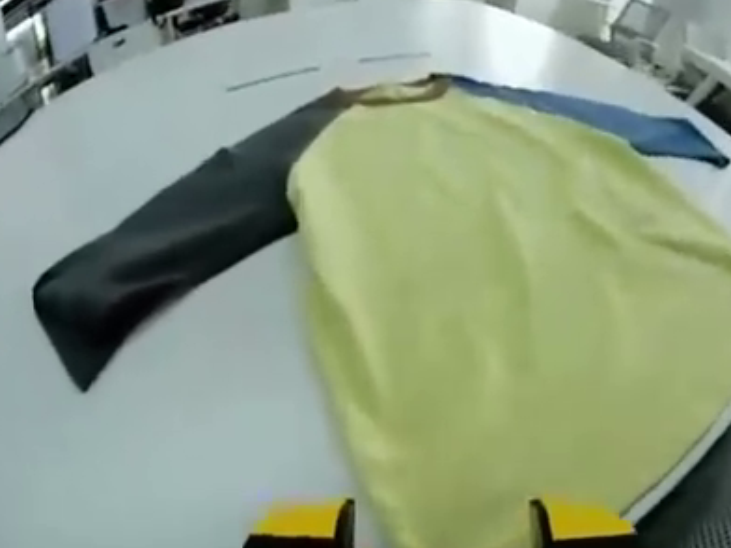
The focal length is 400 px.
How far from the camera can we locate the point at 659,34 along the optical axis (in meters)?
1.913

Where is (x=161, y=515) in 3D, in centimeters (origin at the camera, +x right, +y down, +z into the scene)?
(-10.5, 10.7, 14.5)

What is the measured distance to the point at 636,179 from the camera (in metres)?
0.292

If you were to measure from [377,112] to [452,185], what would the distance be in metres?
0.131

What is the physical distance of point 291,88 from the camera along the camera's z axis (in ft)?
1.464

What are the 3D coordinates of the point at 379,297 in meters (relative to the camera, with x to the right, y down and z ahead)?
(0.008, 0.013, 0.219)

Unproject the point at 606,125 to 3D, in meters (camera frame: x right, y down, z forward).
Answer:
(0.264, -0.184, 0.372)

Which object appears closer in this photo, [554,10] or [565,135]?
[565,135]

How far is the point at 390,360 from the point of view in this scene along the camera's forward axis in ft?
0.632

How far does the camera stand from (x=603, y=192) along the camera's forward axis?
27.7 cm

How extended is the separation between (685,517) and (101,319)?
350mm

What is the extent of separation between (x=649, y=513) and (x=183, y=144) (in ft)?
1.572

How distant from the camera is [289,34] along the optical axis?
67.0cm

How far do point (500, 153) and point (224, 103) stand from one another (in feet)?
1.100

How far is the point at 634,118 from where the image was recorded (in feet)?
1.311

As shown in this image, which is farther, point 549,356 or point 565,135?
point 565,135

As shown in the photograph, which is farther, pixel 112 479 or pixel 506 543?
pixel 112 479

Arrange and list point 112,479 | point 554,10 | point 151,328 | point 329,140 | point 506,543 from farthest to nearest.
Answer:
point 554,10
point 329,140
point 151,328
point 112,479
point 506,543

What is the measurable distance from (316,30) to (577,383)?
76.4 centimetres

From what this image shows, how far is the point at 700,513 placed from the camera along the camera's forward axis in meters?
0.112

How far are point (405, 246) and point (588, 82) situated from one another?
0.478 m

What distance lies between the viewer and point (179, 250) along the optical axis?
25.0 cm

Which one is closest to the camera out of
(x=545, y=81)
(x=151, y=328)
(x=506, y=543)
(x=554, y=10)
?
(x=506, y=543)
